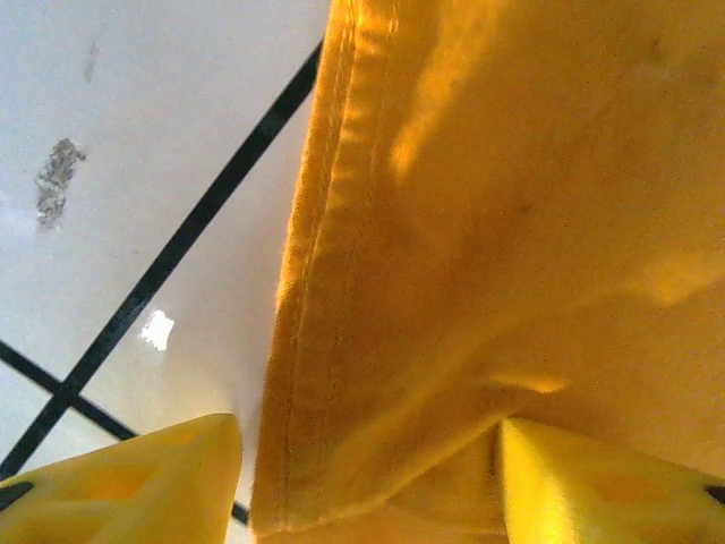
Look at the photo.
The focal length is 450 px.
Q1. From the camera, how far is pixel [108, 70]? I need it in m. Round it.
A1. Maybe 0.08 m.

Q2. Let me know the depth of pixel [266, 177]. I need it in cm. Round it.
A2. That's 8 cm.

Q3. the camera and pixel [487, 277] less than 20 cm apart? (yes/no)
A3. yes

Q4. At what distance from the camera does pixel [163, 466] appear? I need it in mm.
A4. About 70 mm from the camera.

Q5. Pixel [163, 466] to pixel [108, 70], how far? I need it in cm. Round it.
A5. I'd say 7 cm.

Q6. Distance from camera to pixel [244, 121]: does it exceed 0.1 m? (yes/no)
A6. no

